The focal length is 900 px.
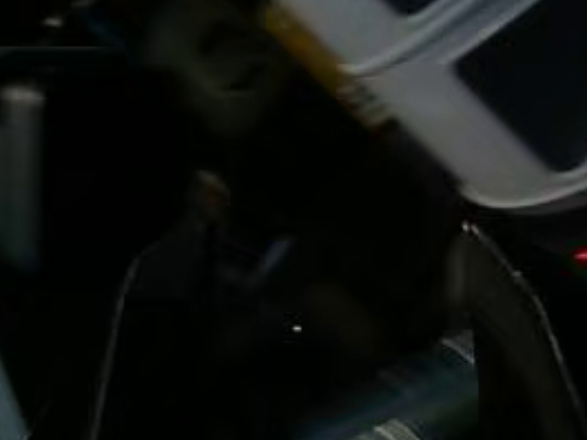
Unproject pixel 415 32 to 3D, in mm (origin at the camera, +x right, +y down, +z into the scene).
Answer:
(53, -83, 386)

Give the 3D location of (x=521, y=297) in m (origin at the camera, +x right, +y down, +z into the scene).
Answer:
(0.022, 0.007, 0.090)

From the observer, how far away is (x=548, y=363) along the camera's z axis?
83 millimetres

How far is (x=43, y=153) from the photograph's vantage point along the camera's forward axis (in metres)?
0.151

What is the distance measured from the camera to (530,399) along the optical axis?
0.282 ft

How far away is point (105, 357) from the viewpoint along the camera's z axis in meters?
0.080

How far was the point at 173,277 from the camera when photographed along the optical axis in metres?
0.089

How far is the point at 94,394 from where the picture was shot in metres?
0.076

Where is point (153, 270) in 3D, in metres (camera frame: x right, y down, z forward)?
(-0.014, 0.005, 0.090)

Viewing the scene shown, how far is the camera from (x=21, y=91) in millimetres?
150

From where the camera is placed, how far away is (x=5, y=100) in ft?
0.496

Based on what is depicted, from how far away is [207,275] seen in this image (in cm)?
9.8
